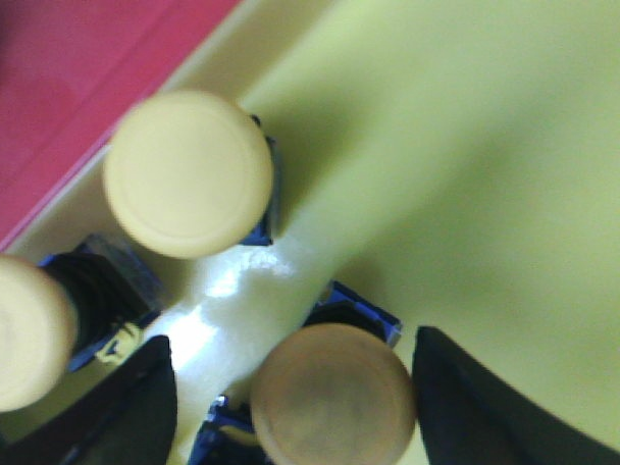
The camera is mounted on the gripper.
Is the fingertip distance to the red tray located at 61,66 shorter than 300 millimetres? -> yes
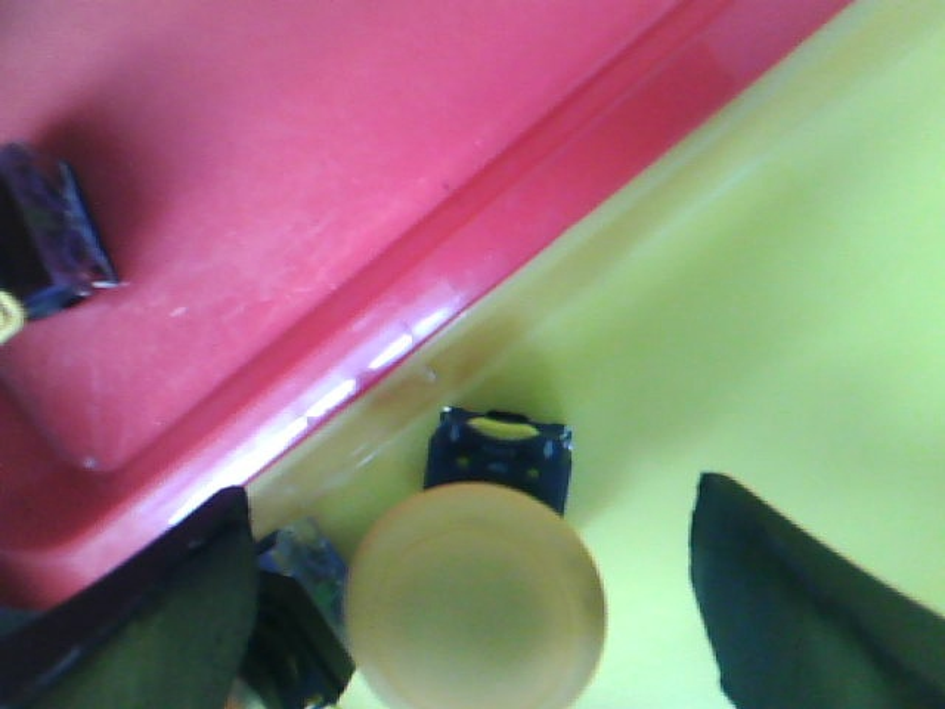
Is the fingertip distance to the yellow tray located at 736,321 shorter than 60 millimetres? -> no
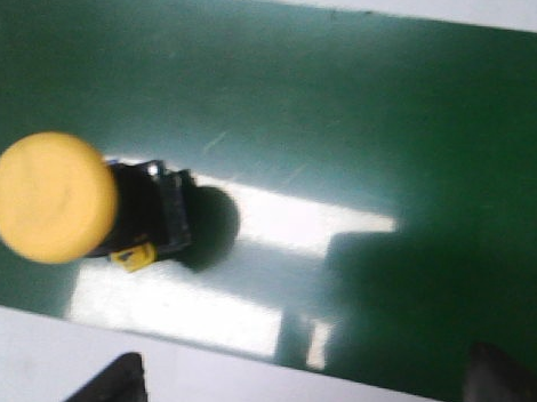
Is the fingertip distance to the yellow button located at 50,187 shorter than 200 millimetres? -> yes
